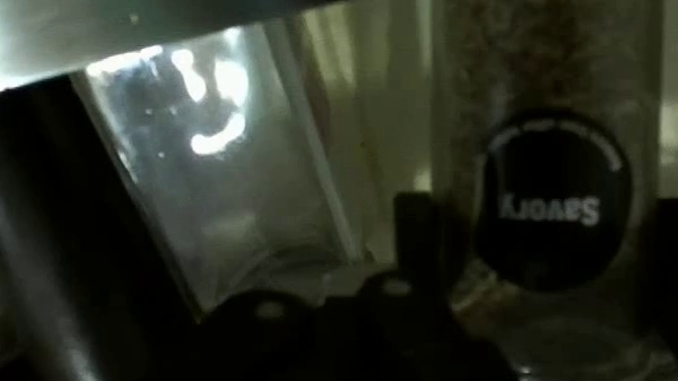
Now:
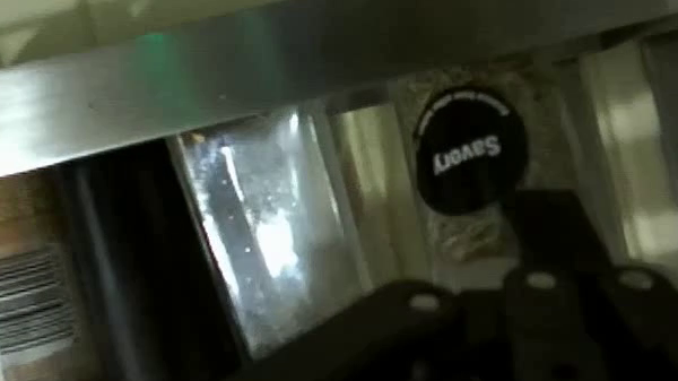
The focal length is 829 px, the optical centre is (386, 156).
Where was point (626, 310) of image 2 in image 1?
on the gripper
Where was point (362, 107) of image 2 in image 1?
out of view
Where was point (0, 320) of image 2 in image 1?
out of view
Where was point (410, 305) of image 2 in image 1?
on the gripper
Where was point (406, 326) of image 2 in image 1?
on the gripper
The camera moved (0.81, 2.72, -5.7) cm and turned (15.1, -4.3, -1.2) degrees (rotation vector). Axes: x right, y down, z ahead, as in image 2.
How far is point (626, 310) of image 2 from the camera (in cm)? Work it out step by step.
Match in image 1: it moves with the camera, so can't triangulate
Estimated depth: about 11.9 cm
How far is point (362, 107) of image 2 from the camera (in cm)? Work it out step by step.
Match in image 1: out of view, so can't triangulate
Estimated depth: about 27.7 cm
